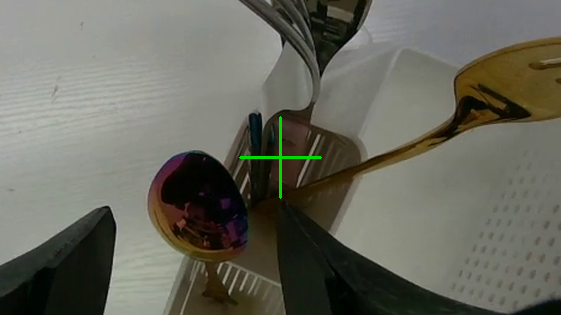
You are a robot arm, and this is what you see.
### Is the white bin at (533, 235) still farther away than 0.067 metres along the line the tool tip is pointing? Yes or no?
No.

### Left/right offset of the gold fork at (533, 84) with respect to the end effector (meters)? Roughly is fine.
0.07 metres right or so.

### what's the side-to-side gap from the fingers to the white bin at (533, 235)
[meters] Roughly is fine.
Probably 0.17 metres right.

